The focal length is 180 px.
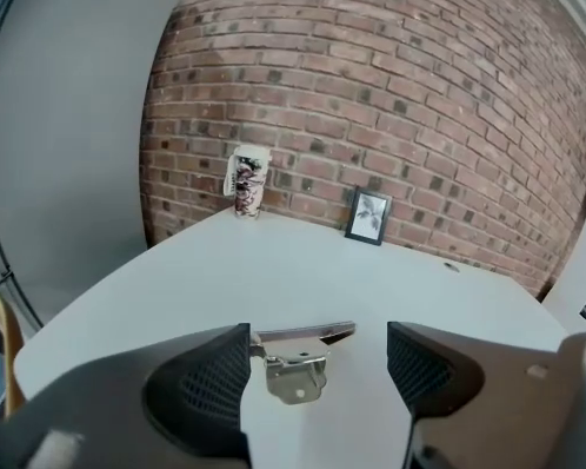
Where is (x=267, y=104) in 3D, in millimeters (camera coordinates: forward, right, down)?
(449, -81, -367)

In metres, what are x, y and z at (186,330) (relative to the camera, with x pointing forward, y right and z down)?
(0.172, -0.120, 0.103)

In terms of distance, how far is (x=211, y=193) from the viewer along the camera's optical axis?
585 millimetres

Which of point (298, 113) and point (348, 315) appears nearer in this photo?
point (348, 315)

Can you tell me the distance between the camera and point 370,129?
422mm

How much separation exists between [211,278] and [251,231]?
0.184m

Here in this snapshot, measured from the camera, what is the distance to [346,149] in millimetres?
456

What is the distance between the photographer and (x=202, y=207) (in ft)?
2.005

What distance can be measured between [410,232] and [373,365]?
0.478 metres

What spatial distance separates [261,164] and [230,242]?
7.77 inches

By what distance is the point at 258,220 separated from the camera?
0.488m

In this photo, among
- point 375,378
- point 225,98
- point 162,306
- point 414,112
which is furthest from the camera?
point 225,98

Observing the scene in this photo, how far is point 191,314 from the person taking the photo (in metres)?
0.193

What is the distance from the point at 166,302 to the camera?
0.198 metres

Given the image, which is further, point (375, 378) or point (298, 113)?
point (298, 113)

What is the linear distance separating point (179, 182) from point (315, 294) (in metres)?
0.618

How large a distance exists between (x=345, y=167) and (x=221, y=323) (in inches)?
18.47

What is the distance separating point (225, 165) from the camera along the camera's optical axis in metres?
0.540

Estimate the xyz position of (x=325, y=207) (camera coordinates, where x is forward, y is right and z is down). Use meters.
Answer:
(0.531, 0.097, -0.081)

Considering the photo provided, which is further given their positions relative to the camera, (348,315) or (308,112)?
(308,112)

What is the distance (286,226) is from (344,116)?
1.129ft

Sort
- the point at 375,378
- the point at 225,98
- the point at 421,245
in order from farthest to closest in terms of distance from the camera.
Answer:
1. the point at 421,245
2. the point at 225,98
3. the point at 375,378

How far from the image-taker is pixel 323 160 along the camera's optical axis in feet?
1.581
